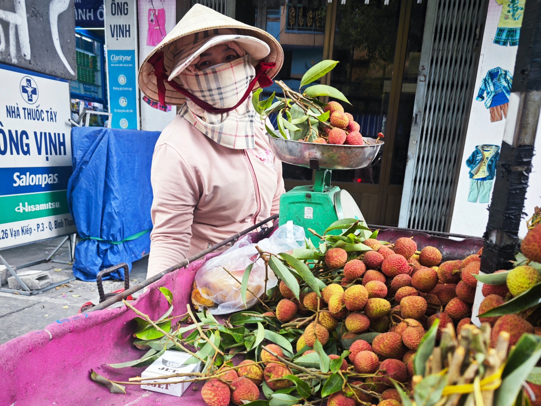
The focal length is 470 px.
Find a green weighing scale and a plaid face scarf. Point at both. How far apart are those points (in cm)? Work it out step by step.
Green weighing scale: pixel (322, 192), depth ≈ 129.4 cm
Plaid face scarf: pixel (221, 97), depth ≈ 136.1 cm
Offset across the image ≈ 39.5 cm
Depth offset = 136.1 − 129.4 = 6.7 cm
Total distance = √(offset across the image² + depth offset²) = √(39.5² + 6.7²) = 40.1 cm
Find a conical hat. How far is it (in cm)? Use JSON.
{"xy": [193, 35], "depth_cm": 135.2}
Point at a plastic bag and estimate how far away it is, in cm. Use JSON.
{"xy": [237, 265], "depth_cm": 110.1}
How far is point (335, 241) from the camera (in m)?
1.027
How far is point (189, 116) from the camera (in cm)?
141.4
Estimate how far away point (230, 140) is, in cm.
141.0
